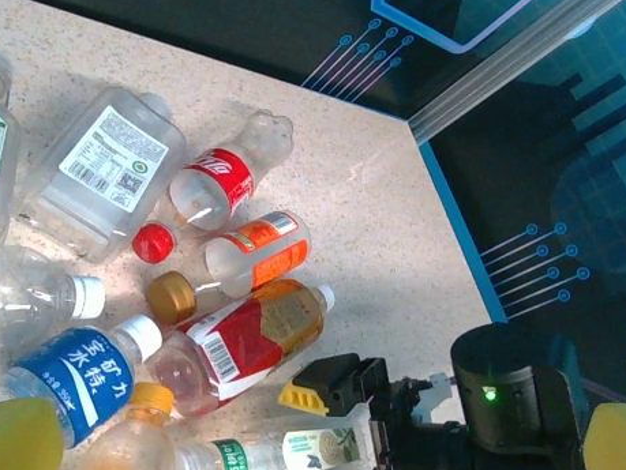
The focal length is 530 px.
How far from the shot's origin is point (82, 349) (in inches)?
12.58

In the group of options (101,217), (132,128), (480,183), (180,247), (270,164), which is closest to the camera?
(101,217)

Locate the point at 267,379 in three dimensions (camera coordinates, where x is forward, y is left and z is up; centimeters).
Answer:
(47.6, 4.0, -12.9)

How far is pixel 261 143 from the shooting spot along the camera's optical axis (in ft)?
1.762

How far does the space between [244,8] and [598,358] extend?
25.92 inches

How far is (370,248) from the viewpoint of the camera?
669mm

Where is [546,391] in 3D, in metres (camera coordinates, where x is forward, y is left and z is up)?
(0.297, -0.131, -0.088)

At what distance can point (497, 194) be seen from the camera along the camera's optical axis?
859 millimetres

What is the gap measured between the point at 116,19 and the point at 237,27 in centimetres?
13.6

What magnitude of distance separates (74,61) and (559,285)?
2.286 ft

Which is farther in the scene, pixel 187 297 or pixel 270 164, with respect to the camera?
pixel 270 164

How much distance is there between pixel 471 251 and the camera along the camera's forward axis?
86.5cm

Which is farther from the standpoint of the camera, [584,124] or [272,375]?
[584,124]

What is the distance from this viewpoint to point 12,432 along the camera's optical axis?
0.268ft

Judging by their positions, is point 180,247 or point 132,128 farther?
point 180,247

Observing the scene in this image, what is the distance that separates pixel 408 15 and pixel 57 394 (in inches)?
24.03

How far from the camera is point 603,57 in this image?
74.9 cm

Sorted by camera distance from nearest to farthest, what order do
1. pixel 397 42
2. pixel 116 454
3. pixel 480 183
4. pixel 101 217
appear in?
pixel 116 454 → pixel 101 217 → pixel 397 42 → pixel 480 183

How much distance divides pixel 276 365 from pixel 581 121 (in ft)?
1.993

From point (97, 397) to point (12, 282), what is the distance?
0.092 m

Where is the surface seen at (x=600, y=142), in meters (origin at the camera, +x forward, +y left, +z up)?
(0.749, -0.409, 0.132)

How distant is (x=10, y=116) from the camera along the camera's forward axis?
36.6 cm

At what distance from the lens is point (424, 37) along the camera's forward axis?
2.444ft
